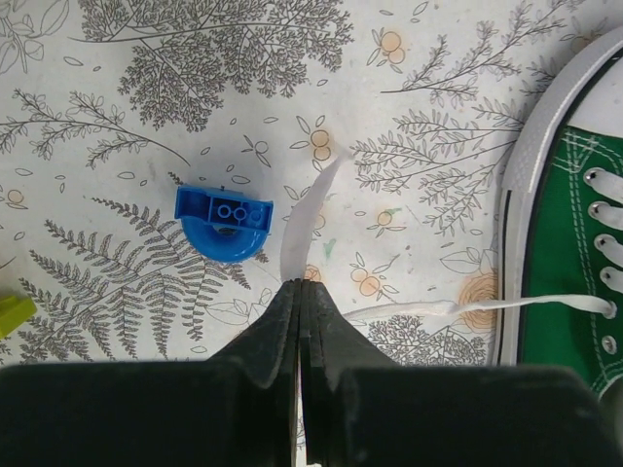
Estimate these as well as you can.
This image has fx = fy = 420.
> What's the depth of the spot at [519, 21] in this frame?
Around 220 millimeters
> What's the depth of the spot at [85, 278] in this frame?
Around 234 millimeters
> What's the depth of the spot at [605, 357] in this frame?
Around 224 millimeters
> What's the depth of the spot at [428, 432] in this frame?
Around 30 millimeters
> What's the depth of the spot at [510, 216] in this frame?
Around 233 millimeters
